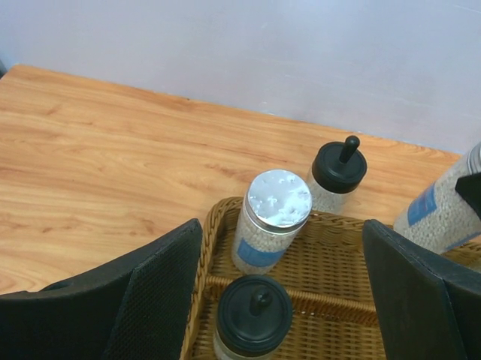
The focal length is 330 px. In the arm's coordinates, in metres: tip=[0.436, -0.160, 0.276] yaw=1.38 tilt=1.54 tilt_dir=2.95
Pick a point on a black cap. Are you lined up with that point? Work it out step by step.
Black cap: at (254, 307)
Going straight down, the gripper lands at: (256, 299)
Offset right in the image ≈ 0.001 m
Offset up in the image ≈ -0.001 m
Image right, in the arm's axes = (cos(yaw), sin(yaw)) = (cos(1.38), sin(1.38)) = (0.190, 0.982)
Image up, in the arm's axes = (-sin(yaw), cos(yaw)) = (-0.982, 0.190)
Move = offset right * image right + offset up * image up = 0.001 * (0.190, 0.982) + (-0.001) * (-0.982, 0.190) = (0.001, 0.001) m
Goal = tip + move = (0.436, -0.160) + (0.001, 0.001) = (0.437, -0.159) m
Distance to move = sqrt(0.001^2 + 0.001^2) = 0.001 m
Lined up (within 0.02 m)? 0.001 < 0.02, so yes
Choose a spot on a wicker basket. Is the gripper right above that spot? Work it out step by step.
Wicker basket: at (320, 273)
Going straight down, the gripper lands at: (256, 299)
Offset right in the image ≈ 0.091 m
Offset up in the image ≈ 0.086 m
Image right, in the arm's axes = (cos(yaw), sin(yaw)) = (cos(1.38), sin(1.38)) = (0.190, 0.982)
Image up, in the arm's axes = (-sin(yaw), cos(yaw)) = (-0.982, 0.190)
Move = offset right * image right + offset up * image up = 0.091 * (0.190, 0.982) + 0.086 * (-0.982, 0.190) = (-0.067, 0.106) m
Goal = tip + move = (0.436, -0.160) + (-0.067, 0.106) = (0.369, -0.054) m
Distance to move = sqrt((-0.067)^2 + 0.106^2) = 0.125 m
Lined up (within 0.02 m)? 0.125 >= 0.02, so no
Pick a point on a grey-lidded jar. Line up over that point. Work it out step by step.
Grey-lidded jar: at (276, 202)
Going straight down, the gripper lands at: (256, 299)
Offset right in the image ≈ 0.010 m
Offset up in the image ≈ 0.077 m
Image right, in the arm's axes = (cos(yaw), sin(yaw)) = (cos(1.38), sin(1.38)) = (0.190, 0.982)
Image up, in the arm's axes = (-sin(yaw), cos(yaw)) = (-0.982, 0.190)
Move = offset right * image right + offset up * image up = 0.010 * (0.190, 0.982) + 0.077 * (-0.982, 0.190) = (-0.074, 0.024) m
Goal = tip + move = (0.436, -0.160) + (-0.074, 0.024) = (0.362, -0.136) m
Distance to move = sqrt((-0.074)^2 + 0.024^2) = 0.078 m
Lined up already (within 0.02 m)? 0.078 >= 0.02, so no
